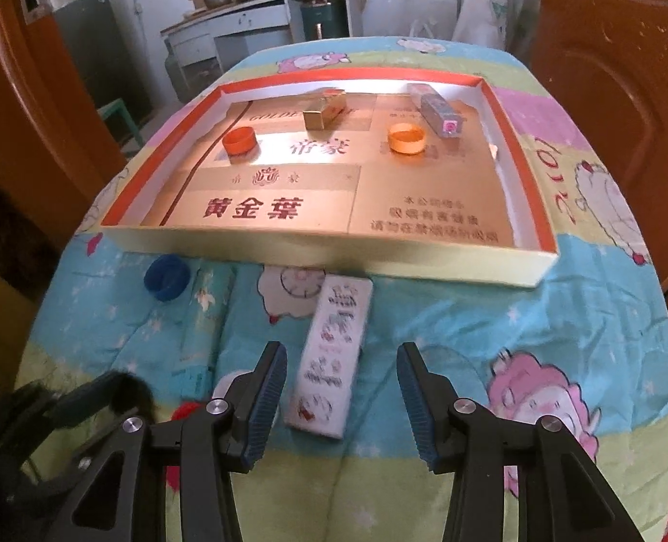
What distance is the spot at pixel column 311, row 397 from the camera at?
11.8 centimeters
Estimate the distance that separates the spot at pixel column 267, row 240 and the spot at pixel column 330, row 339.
5.9 centimeters
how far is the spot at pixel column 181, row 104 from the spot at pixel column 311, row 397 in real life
275.9 centimeters
